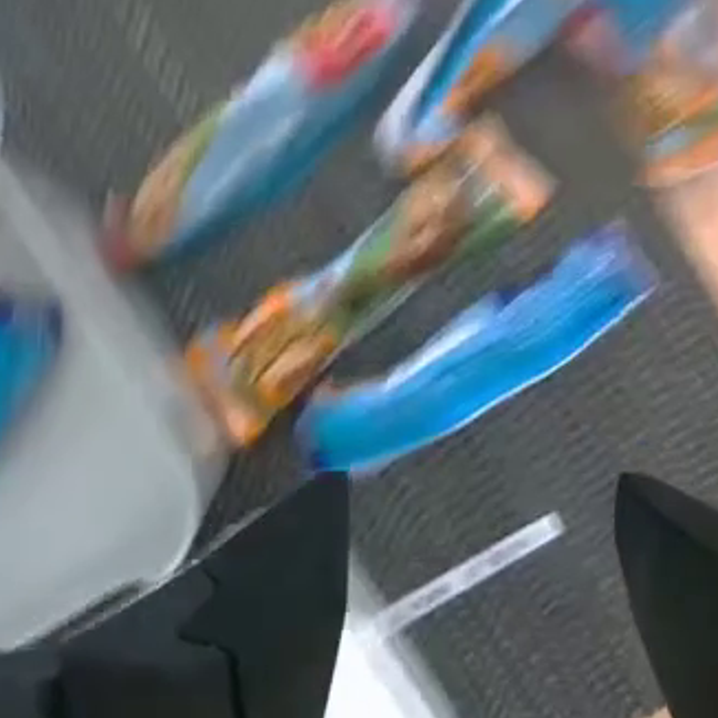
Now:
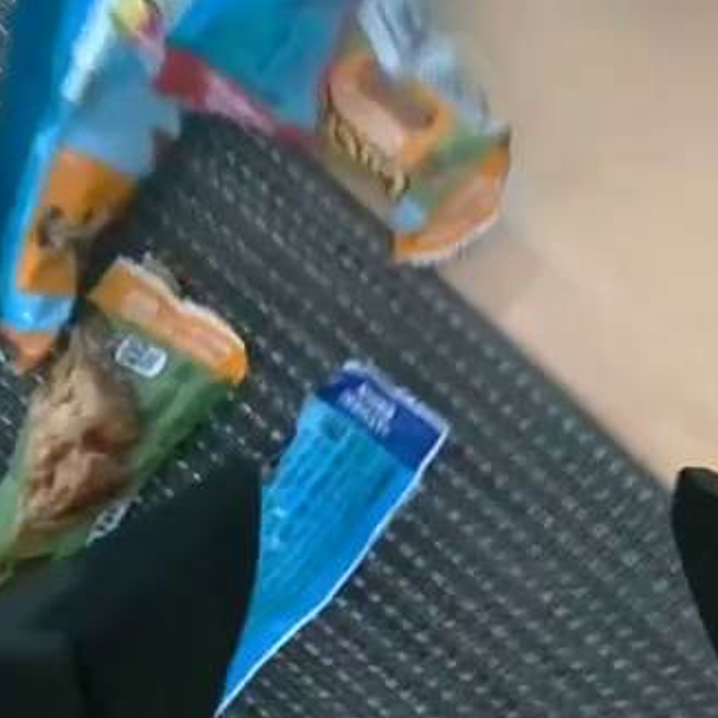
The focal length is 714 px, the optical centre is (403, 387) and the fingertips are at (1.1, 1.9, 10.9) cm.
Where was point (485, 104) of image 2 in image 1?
out of view
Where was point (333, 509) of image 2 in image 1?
[577, 311]
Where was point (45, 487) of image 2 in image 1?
[412, 240]
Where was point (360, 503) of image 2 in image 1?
[590, 315]
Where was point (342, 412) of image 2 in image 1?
[600, 252]
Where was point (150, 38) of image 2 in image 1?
out of view
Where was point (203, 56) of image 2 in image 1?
[604, 10]
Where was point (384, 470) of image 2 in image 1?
[612, 297]
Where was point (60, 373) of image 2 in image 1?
[432, 176]
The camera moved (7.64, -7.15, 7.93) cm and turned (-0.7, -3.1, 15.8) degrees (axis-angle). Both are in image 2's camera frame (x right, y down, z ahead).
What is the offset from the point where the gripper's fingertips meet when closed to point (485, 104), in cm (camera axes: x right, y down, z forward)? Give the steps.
Same point in image 1: out of view, so can't triangulate
Estimated depth ≈ 14.9 cm
Right of the camera = (x - centre x) * depth / focal length = (485 - 403) * 14.9 / 714 = 1.7 cm
Down from the camera = (y - centre y) * depth / focal length = (104 - 387) * 14.9 / 714 = -5.9 cm
From the fingertips = (right, down, depth) - fingertips = (1.7, -5.9, 14.9) - (1.1, 1.9, 10.9) = (0.6, -7.8, 4.0) cm
If I closed now, would that point be between the fingertips? no
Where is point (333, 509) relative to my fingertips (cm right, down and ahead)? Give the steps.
Same point in image 1: (577, 311)
Lens distortion: small
With the camera's turn undone = (577, 311) rotated by (0.7, 3.1, -15.8) degrees = (589, 251)
Parallax in y = 251 - 509 = -258 px
Pixels from centre = 251 - 387 = -136 px
Depth = (focal length * move down - pixels from centre * move ahead) / parallax = (714 * (-7.15) - (-136) * 7.93) / (-258) = (-5105.1 - (-1078.48)) / (-258) = -4026.62 / (-258) = 15.6 cm
Right of the camera = (x - centre x) * depth / focal length = (333 - 403) * 15.6 / 714 = -1.5 cm
Down from the camera = (y - centre y) * depth / focal length = (509 - 387) * 15.6 / 714 = 2.7 cm
From the fingertips = (right, down, depth) - fingertips = (-1.5, 2.7, 15.6) - (1.1, 1.9, 10.9) = (-2.6, 0.8, 4.7) cm
If I closed now, would that point be between the fingertips? no
